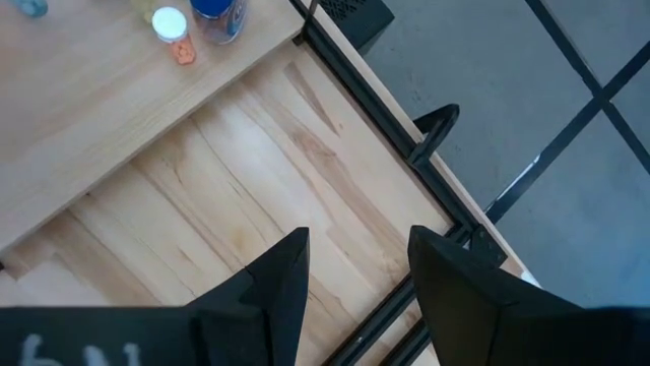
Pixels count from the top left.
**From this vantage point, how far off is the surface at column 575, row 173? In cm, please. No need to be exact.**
Roughly 155cm from the viewpoint.

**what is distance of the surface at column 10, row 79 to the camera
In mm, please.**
It's 296mm away.

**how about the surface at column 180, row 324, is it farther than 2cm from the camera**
yes

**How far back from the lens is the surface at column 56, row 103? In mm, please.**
I'd say 303mm.

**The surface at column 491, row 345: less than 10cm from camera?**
yes

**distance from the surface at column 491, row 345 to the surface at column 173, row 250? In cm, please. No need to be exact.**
Straight line: 36cm.

